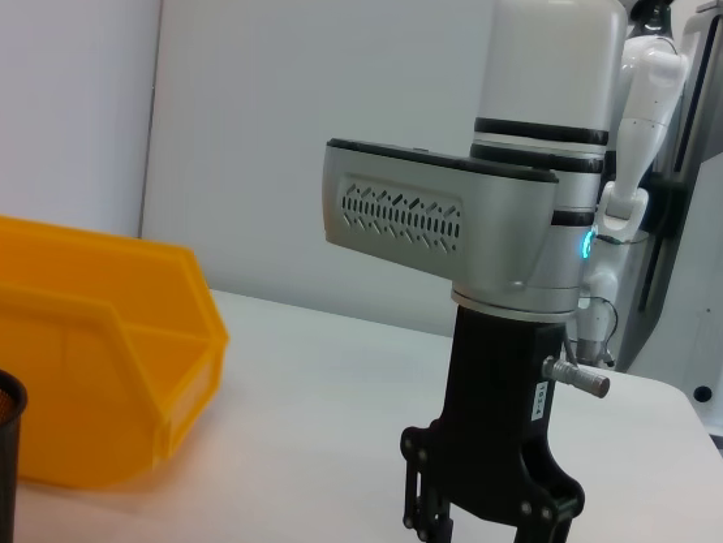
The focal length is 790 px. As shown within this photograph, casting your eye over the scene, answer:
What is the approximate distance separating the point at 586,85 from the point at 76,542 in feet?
1.094

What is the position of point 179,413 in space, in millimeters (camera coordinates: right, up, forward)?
(-106, -82, 462)

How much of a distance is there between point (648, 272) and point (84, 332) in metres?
1.794

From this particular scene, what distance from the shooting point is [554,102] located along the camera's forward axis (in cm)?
30.9

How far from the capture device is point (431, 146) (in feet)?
2.713

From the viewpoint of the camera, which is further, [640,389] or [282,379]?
[640,389]

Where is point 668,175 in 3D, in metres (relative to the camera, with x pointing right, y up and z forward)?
(0.748, 0.236, 1.954)

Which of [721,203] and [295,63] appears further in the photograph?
[721,203]

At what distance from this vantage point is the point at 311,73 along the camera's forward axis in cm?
83.9

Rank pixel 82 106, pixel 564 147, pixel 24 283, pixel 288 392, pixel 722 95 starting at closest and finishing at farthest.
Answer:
pixel 564 147 → pixel 24 283 → pixel 288 392 → pixel 82 106 → pixel 722 95

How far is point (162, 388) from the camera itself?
548mm

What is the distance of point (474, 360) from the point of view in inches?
13.15

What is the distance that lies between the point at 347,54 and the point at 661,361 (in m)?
1.503

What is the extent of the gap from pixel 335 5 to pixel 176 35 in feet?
0.584

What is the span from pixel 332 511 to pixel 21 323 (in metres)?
0.209

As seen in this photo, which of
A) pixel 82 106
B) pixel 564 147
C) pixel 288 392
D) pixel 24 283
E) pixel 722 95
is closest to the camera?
pixel 564 147

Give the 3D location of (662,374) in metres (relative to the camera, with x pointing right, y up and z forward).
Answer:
(0.762, -0.261, 2.041)

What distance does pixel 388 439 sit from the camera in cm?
58.4

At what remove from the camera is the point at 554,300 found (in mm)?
318

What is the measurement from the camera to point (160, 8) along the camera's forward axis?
85.6 cm

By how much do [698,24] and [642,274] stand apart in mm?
625

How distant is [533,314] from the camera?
318 mm

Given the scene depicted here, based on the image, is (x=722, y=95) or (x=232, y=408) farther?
(x=722, y=95)
